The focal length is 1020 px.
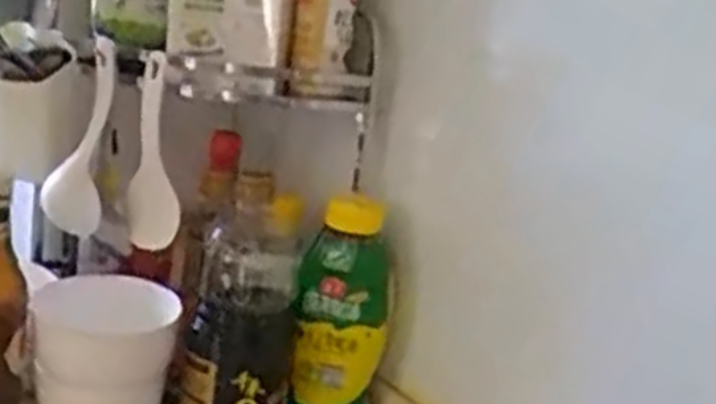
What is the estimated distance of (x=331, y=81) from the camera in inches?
39.72

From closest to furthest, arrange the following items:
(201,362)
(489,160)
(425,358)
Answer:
1. (201,362)
2. (489,160)
3. (425,358)

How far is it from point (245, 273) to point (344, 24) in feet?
0.844

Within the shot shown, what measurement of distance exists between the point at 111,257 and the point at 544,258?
494mm

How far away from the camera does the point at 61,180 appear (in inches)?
37.51

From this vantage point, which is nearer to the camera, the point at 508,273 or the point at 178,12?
the point at 178,12

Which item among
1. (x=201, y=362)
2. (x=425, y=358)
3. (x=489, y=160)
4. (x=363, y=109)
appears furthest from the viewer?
(x=425, y=358)

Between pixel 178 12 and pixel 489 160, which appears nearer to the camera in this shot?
pixel 178 12

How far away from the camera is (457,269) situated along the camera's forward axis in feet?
4.432

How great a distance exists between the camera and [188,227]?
101.8cm

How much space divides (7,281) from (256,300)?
22.1cm

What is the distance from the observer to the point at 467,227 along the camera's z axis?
1.277 m

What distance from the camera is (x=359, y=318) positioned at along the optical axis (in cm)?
94.7

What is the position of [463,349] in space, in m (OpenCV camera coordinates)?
(0.145, 0.201, 1.399)

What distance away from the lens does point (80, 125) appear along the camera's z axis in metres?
1.008

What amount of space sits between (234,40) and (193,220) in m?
0.184

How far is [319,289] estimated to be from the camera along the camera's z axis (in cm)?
96.8

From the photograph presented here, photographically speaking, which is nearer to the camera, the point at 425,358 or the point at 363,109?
the point at 363,109

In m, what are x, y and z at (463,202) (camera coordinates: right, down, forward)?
(0.130, 0.000, 1.261)

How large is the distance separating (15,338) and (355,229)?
319 mm

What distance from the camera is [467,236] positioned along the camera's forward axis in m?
1.290

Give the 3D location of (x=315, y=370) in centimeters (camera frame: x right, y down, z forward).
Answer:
(-4.0, 15.9, 96.6)

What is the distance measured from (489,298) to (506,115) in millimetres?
299
